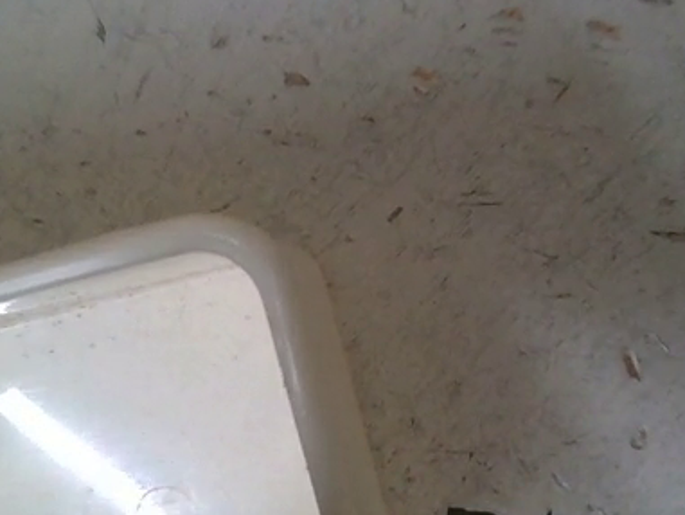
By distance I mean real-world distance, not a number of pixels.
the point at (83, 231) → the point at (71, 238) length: 0.1 inches
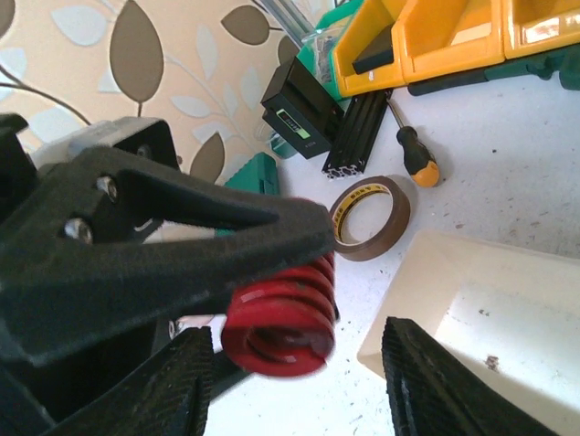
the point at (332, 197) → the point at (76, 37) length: 17.1 inches
